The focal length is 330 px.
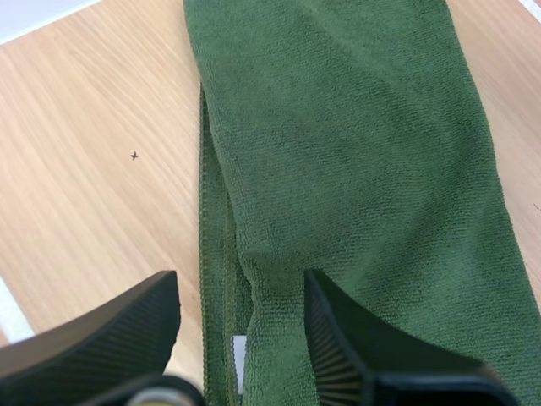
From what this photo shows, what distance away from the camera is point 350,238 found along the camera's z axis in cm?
19.9

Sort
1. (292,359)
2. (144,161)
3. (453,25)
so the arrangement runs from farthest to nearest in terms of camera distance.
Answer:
1. (453,25)
2. (144,161)
3. (292,359)

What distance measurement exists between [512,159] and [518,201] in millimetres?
32

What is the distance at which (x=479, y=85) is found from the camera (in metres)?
0.254

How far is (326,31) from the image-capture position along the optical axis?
0.764ft

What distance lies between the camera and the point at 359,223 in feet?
0.661

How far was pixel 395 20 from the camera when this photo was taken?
24.3 cm

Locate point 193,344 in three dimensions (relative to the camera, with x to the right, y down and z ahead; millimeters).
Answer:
(-47, 83, 188)

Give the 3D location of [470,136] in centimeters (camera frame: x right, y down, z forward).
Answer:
(13.0, -4.3, 21.8)

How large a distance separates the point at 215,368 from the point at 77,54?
222 mm

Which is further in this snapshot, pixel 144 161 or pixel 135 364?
pixel 144 161

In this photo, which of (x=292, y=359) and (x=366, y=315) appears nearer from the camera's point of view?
(x=366, y=315)

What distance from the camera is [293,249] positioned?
0.636 ft

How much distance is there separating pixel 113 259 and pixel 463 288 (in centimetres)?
21.1

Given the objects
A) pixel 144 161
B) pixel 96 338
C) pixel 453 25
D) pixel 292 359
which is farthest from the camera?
pixel 453 25

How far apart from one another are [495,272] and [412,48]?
0.163 metres

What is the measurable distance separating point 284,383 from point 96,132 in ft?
0.624

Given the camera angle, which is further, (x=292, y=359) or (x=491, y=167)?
(x=491, y=167)

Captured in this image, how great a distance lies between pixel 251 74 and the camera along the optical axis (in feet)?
0.726

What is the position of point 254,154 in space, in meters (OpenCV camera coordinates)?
(-0.014, -0.029, 0.205)

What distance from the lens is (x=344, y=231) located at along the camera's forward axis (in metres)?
0.199

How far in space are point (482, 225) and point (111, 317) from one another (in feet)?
0.702

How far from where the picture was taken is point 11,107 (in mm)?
208
